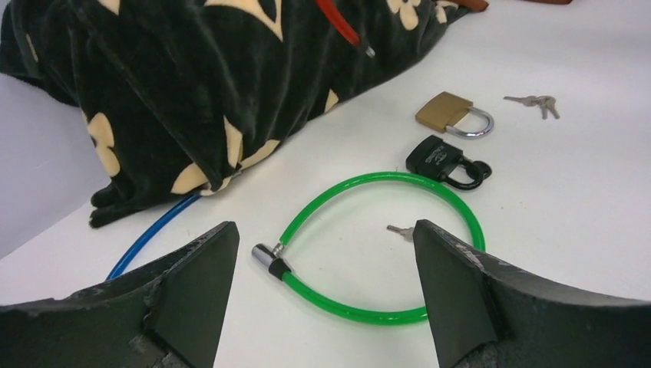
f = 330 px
Measure the brass padlock at (446, 109) to the key at (398, 231), straight line.
206 mm.
How long is the brass padlock at (446, 109), as best you can tell?
99 mm.
Find the distance between the brass padlock at (446, 109) and the camera.
473 mm.
What's the camera's distance to the black padlock at (434, 159)?
406 mm.
Range to the key at (398, 231)?
383 mm.
